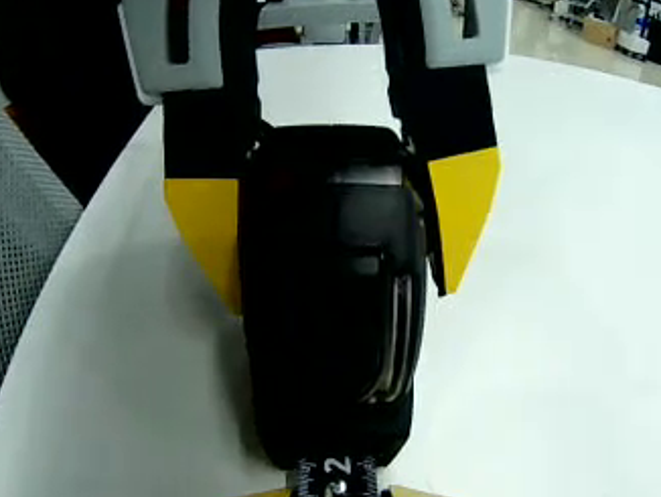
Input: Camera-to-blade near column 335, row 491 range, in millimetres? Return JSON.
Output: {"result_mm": 110}
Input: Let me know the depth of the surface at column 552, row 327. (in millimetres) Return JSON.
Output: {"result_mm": 166}
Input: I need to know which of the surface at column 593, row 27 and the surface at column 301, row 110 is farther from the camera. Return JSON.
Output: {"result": "surface at column 593, row 27"}
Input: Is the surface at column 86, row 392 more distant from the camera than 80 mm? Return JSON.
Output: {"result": true}
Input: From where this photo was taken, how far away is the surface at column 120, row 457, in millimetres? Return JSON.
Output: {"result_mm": 127}
